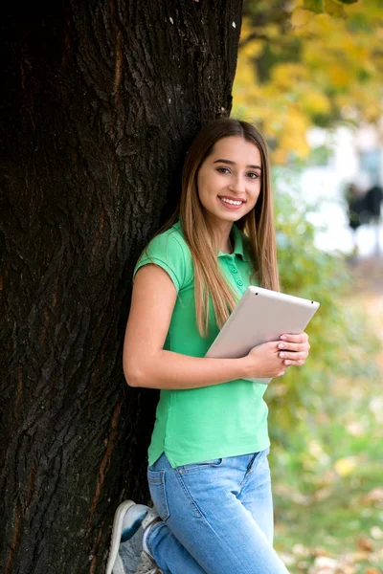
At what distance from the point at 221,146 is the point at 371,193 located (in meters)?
24.3

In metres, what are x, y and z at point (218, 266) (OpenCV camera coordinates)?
(0.08, -0.06, 4.36)

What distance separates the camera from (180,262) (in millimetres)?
4187

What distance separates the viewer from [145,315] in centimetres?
402

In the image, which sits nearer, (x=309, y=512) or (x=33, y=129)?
(x=33, y=129)

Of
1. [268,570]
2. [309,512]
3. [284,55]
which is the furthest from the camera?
[284,55]

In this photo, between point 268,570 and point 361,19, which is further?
point 361,19

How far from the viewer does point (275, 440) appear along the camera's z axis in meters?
9.48

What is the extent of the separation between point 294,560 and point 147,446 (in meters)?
3.59

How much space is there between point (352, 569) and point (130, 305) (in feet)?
12.8

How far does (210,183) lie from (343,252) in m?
5.59

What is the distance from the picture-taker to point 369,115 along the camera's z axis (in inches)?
735

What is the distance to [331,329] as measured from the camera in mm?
9566

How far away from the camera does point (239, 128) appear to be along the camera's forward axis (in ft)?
14.8

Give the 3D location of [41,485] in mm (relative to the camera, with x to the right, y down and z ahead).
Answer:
(-480, 637, 4529)

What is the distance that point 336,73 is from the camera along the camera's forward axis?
36.8ft

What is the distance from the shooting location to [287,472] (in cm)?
1065

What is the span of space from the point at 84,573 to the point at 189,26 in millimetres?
1833

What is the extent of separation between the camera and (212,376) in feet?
13.3

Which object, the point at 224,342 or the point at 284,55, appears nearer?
the point at 224,342

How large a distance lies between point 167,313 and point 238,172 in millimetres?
656

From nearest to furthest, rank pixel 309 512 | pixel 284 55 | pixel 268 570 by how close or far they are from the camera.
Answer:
pixel 268 570 < pixel 309 512 < pixel 284 55

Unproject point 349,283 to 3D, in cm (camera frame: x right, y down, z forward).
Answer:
(117, -2, 1044)
